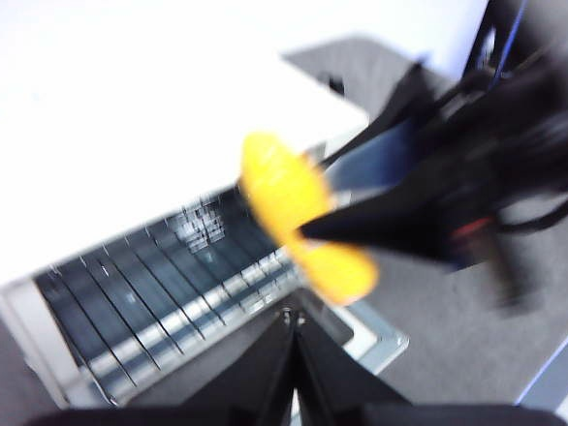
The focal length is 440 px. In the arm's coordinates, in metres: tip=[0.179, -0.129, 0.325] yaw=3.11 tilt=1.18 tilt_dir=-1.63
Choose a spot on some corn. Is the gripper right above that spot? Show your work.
Corn: at (285, 184)
Where the gripper would land: below the picture
Gap right in the picture ≈ -0.004 m
Gap up in the picture ≈ 0.117 m
Picture right, in the arm's axes = (cos(yaw), sin(yaw)) = (cos(3.11), sin(3.11)) = (-1.000, 0.032)
Picture up, in the arm's axes = (-sin(yaw), cos(yaw)) = (-0.032, -1.000)
Move = gap right · picture right + gap up · picture up = -0.004 · (-1.000, 0.032) + 0.117 · (-0.032, -1.000) = (0.000, -0.117) m
New position = tip + move = (0.179, -0.129) + (0.000, -0.117) = (0.179, -0.246) m
Distance to move = √(0.000² + (-0.117)²) = 0.117 m
Lined up (within 0.02 m)? 0.117 ≥ 0.02, so no
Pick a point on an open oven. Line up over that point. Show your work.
Open oven: at (123, 127)
Where the gripper would land: below the picture
Gap right in the picture ≈ -0.146 m
Gap up in the picture ≈ 0.284 m
Picture right, in the arm's axes = (cos(yaw), sin(yaw)) = (cos(3.11), sin(3.11)) = (-1.000, 0.032)
Picture up, in the arm's axes = (-sin(yaw), cos(yaw)) = (-0.032, -1.000)
Move = gap right · picture right + gap up · picture up = -0.146 · (-1.000, 0.032) + 0.284 · (-0.032, -1.000) = (0.137, -0.289) m
New position = tip + move = (0.179, -0.129) + (0.137, -0.289) = (0.316, -0.418) m
Distance to move = √(0.137² + (-0.289)²) = 0.320 m
Lined up already (within 0.02 m)? 0.320 ≥ 0.02, so no
